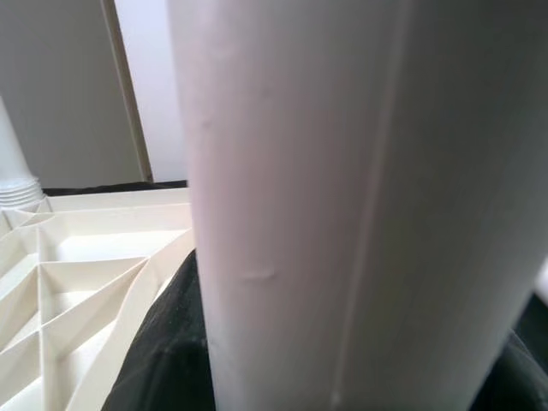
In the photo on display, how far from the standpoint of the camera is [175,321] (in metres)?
0.067

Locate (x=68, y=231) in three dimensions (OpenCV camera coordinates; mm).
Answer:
(-222, 32, 371)

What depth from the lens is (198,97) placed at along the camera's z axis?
5.5 cm

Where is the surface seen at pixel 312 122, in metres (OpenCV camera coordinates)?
(0.005, -0.011, 0.048)

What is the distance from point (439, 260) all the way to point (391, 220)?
11 millimetres

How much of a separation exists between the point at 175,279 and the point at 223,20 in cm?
5.4

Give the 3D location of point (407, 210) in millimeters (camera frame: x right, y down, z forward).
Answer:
(20, 1, 50)

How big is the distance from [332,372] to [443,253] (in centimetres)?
3.0

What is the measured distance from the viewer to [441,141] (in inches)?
1.83

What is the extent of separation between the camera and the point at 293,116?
1.89 inches

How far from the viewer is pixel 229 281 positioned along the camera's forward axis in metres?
0.063

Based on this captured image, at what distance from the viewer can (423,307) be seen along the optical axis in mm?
57

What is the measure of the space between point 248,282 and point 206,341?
0.016 metres

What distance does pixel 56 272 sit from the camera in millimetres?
294

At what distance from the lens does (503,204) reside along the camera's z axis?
51mm

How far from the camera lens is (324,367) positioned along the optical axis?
0.063m

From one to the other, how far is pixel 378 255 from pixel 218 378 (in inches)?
1.56

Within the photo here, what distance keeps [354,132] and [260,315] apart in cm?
3.6
